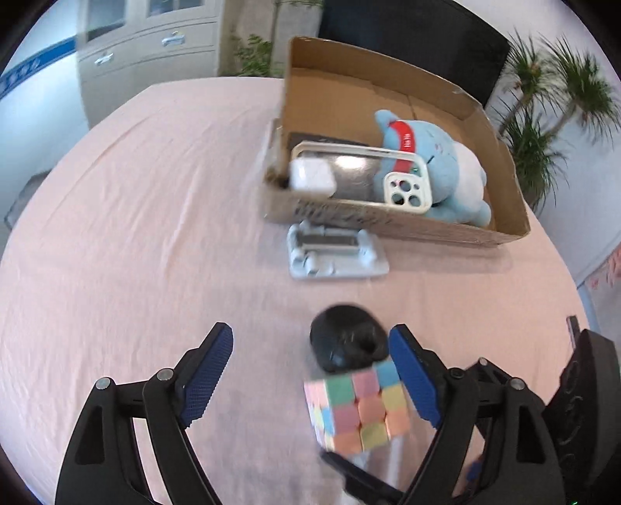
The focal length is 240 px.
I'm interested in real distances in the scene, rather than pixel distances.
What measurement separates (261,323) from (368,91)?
42.3 centimetres

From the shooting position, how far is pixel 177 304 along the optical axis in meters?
0.184

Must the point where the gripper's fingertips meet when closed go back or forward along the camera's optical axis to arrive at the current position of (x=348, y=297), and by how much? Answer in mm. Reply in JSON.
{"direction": "forward", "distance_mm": 92}

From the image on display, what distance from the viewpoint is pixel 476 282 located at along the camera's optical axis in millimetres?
270

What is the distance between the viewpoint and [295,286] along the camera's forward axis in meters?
0.219

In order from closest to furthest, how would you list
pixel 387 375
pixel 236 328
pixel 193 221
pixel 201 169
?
pixel 387 375 → pixel 236 328 → pixel 193 221 → pixel 201 169

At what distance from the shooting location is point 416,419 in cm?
15.3

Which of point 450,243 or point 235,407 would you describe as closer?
point 235,407

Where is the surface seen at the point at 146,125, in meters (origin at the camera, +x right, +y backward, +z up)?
(-0.340, -0.358, 0.272)

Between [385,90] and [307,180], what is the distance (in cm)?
36.0

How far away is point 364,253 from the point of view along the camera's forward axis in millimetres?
224

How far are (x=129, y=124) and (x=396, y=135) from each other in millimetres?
544

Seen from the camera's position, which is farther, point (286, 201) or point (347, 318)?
point (286, 201)

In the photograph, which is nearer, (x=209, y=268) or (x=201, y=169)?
(x=209, y=268)

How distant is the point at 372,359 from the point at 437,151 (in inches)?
9.70

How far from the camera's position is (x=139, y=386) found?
2.80 inches

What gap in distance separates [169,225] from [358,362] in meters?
0.231

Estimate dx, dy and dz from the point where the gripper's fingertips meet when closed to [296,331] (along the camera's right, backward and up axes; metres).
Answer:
(-0.010, -0.063, -0.030)

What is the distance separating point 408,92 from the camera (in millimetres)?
380

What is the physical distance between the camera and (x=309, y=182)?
186 millimetres

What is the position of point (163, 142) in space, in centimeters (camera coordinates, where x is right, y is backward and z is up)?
(-25.3, -32.3, 19.5)

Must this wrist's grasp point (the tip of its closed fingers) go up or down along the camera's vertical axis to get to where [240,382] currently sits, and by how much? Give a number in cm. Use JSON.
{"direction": "down", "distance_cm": 6.4}

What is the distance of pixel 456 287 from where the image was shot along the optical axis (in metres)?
0.258

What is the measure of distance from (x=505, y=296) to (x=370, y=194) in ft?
0.906

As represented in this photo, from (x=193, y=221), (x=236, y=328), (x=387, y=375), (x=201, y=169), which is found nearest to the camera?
(x=387, y=375)

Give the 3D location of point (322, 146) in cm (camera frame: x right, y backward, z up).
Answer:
(1.4, -21.3, 10.5)

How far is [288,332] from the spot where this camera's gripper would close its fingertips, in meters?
0.070
